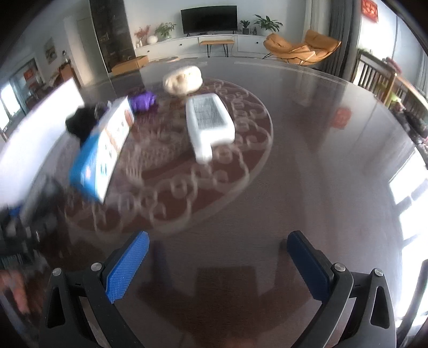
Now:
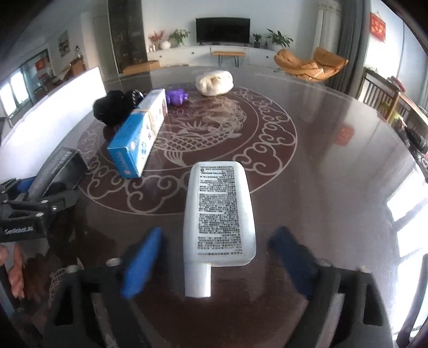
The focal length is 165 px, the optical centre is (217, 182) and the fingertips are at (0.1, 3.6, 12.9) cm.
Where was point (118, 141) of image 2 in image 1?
[76, 167]
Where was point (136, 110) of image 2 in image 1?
[95, 128]
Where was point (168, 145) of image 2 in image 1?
[130, 158]
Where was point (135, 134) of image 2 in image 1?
[91, 158]
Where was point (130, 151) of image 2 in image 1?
[86, 177]
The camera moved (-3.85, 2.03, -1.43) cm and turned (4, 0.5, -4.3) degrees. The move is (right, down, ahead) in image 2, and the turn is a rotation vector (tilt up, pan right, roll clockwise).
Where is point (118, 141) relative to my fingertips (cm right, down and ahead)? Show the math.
In image 1: (76, 167)
Lens distortion: too large to triangulate
Depth ≈ 11.9 cm
Right of the camera ≈ -8.4 cm
Down from the camera ≈ -3.5 cm
From the fingertips = (right, down, depth) - fingertips = (-8.4, -3.5, 11.9) - (0.1, 3.6, 12.9) = (-8.5, -7.1, -1.0) cm
Is that point where the fingertips would close? no
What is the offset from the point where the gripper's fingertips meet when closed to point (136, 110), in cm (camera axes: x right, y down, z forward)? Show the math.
In image 1: (95, 128)
Lens distortion: too large to triangulate
Depth ≈ 15.4 cm
Right of the camera ≈ -9.0 cm
Down from the camera ≈ -8.0 cm
From the fingertips = (right, down, depth) - fingertips = (-9.0, -8.0, 15.4) - (0.1, 3.6, 12.9) = (-9.1, -11.6, 2.5) cm
Is that point where the fingertips would close? no
